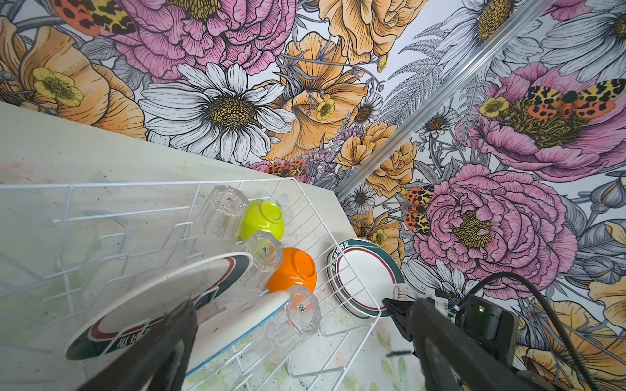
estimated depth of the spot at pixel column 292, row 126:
24 inches.
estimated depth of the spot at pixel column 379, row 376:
19 inches.
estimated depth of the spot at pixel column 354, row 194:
37 inches.
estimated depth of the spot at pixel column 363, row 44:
21 inches.
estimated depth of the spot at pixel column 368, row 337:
21 inches.
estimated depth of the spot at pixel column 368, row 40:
21 inches.
